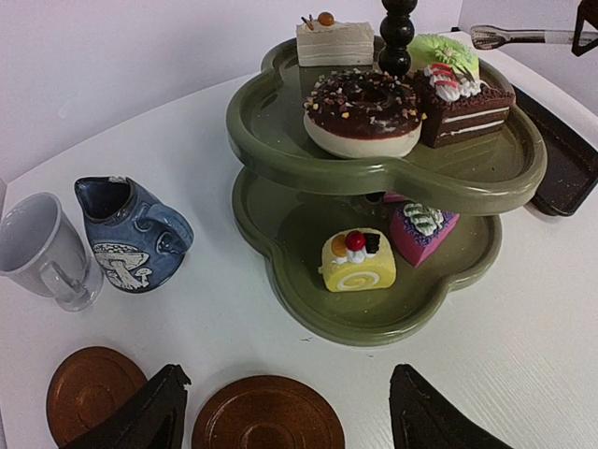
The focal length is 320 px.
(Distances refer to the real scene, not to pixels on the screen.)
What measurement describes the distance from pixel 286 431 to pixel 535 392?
0.22 meters

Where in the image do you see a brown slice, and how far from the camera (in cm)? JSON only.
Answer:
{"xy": [464, 96], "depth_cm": 15.6}

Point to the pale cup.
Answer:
[42, 249]

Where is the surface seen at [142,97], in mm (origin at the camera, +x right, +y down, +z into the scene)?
(-245, -202, 467)

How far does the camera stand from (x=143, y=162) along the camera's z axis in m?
0.39

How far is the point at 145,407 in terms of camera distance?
0.07 metres

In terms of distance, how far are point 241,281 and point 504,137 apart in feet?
0.79

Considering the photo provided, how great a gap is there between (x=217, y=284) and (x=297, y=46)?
0.22 m

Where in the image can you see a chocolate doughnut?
(364, 101)

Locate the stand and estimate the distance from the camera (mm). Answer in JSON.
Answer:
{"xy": [486, 173], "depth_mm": 160}

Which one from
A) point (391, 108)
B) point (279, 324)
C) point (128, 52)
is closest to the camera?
point (391, 108)

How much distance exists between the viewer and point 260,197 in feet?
1.08

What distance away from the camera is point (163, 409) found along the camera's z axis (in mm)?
74

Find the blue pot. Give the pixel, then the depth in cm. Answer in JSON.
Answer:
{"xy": [132, 234], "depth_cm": 23.5}

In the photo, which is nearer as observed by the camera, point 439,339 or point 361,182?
point 361,182

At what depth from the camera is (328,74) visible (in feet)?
0.81

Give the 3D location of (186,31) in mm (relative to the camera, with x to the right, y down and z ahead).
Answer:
(-164, -298, 428)

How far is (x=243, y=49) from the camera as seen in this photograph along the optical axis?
50.2cm

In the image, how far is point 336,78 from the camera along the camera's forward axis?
6.82 inches

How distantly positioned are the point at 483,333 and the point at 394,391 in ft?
0.66

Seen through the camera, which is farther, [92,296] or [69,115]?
[69,115]

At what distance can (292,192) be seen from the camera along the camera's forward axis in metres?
0.33

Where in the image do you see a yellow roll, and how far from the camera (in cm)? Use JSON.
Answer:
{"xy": [358, 261], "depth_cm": 22.8}
